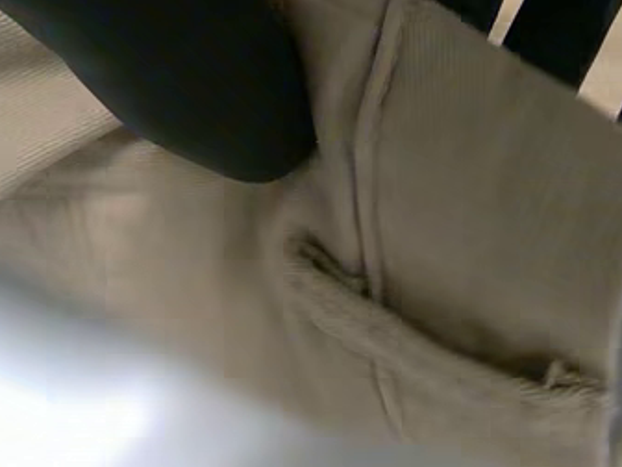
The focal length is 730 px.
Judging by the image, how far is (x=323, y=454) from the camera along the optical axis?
184 mm

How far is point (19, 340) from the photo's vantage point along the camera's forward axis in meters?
0.196

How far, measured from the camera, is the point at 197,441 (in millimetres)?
184

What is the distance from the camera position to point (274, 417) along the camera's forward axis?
18.9 cm

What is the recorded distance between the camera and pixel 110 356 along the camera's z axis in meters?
0.196

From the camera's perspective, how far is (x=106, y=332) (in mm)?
200

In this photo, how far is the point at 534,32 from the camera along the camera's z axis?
0.131 m

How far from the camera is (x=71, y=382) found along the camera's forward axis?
0.190 metres
